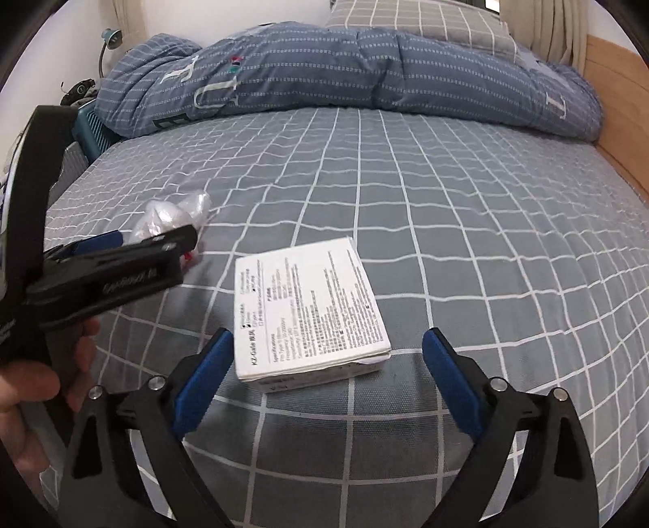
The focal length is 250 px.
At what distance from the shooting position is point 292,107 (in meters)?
0.522

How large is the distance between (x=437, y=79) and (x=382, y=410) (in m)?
0.621

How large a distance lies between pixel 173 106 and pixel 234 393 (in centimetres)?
78.0

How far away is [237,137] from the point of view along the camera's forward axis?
1.385 feet

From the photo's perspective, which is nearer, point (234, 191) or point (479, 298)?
point (479, 298)

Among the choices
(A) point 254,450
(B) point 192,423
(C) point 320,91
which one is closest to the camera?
(B) point 192,423

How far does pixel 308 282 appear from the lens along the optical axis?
12.4 centimetres

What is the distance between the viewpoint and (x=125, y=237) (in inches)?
8.84

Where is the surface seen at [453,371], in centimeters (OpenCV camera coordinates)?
(4.6, 4.0, 8.0)

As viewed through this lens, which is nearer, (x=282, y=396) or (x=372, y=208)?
(x=282, y=396)

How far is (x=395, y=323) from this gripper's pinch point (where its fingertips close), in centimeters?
4.3

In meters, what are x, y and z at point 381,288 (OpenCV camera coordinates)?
(0.034, 0.016, 0.167)

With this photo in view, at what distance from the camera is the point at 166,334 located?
0.149 m

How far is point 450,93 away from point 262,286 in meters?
0.602

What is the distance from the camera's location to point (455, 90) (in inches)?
16.77

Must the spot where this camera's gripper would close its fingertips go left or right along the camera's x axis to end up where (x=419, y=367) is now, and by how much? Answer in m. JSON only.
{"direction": "right", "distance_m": 0.050}

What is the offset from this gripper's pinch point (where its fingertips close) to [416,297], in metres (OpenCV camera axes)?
(0.056, -0.014, 0.031)

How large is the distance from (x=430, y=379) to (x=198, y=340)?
14.7 cm

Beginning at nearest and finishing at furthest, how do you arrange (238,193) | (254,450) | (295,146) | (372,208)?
1. (254,450)
2. (372,208)
3. (238,193)
4. (295,146)

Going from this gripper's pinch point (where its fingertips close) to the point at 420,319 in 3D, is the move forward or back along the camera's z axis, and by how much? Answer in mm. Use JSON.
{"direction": "forward", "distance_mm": 20}

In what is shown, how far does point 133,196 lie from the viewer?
30.3 cm

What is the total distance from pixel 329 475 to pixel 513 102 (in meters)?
0.779

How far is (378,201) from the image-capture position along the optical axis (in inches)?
9.48

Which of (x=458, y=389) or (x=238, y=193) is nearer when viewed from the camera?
(x=458, y=389)

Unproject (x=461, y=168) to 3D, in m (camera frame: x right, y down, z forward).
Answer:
(0.186, -0.137, 0.302)

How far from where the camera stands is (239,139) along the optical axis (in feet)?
1.361

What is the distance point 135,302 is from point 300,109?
0.545 m
